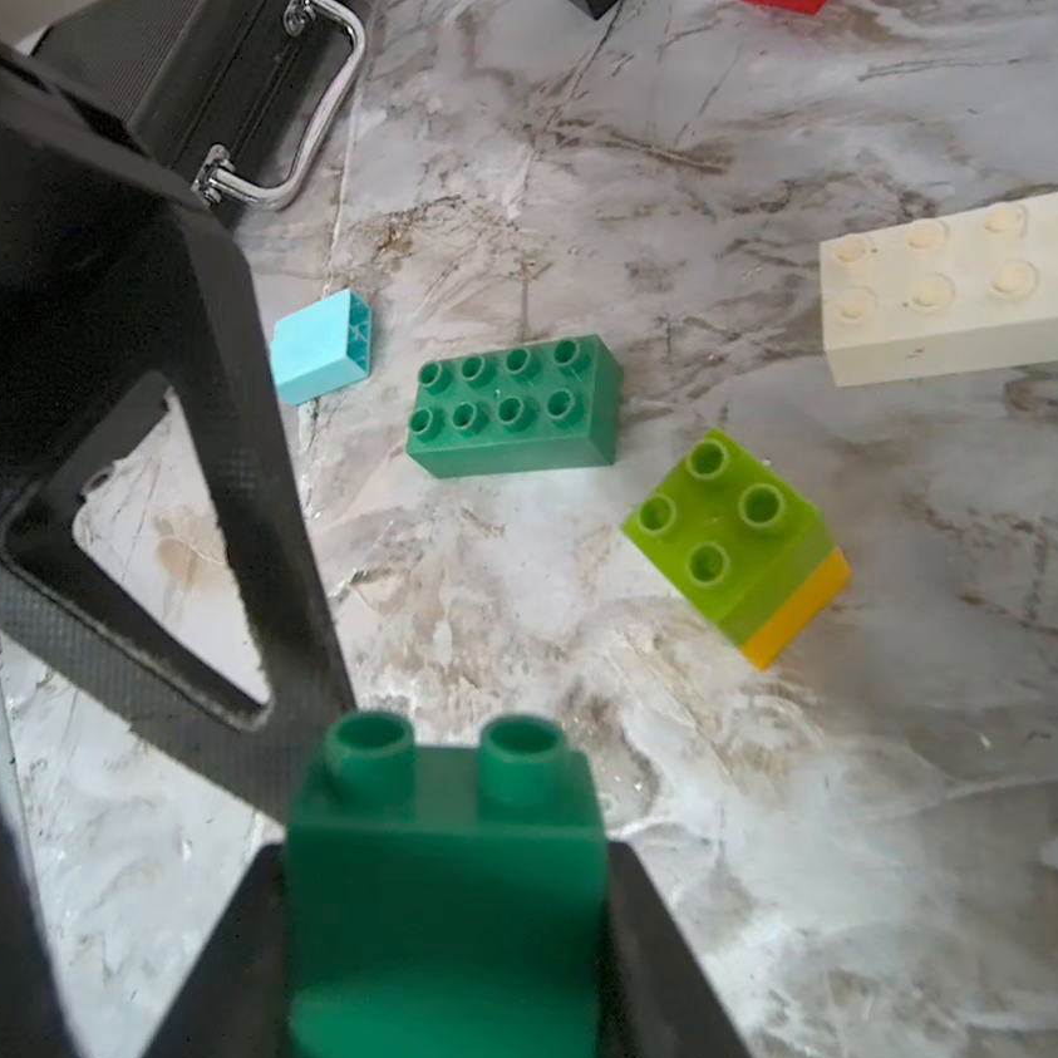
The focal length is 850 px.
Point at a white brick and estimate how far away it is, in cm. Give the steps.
Position in the image: (1010, 283)
Edge pixels: (972, 210), (992, 368)
Apparent span = sqrt((992 - 972)**2 + (368 - 210)**2) = 159 px
True span ~ 3.6 cm
Depth = focal length * true span / apparent span = 850 * 3.6 / 159 = 19.2 cm
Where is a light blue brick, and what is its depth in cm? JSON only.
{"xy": [325, 335], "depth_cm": 32.3}
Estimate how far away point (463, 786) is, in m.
0.086
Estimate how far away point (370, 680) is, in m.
0.260
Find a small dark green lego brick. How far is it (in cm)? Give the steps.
Position in the image: (517, 408)
Edge pixels: (412, 415), (619, 398)
Apparent span = sqrt((619 - 412)**2 + (415 - 398)**2) = 208 px
True span ~ 6.4 cm
Depth = focal length * true span / apparent span = 850 * 6.4 / 208 = 26.2 cm
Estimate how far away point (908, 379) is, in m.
0.215
